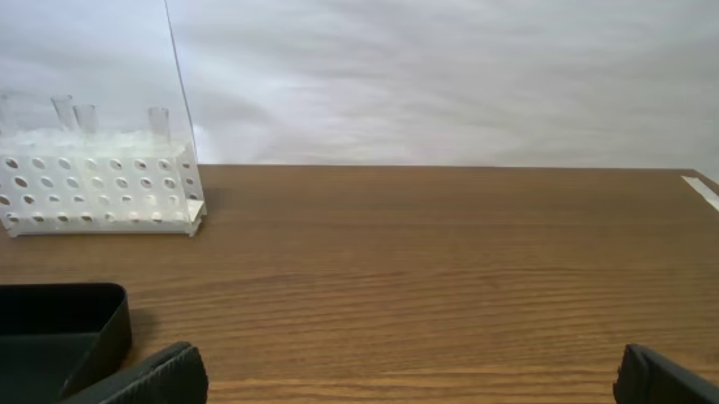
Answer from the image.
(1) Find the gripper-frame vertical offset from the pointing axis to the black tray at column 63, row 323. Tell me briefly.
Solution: It's 133 mm down.
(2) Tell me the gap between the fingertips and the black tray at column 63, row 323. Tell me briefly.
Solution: About 341 mm from the black tray.
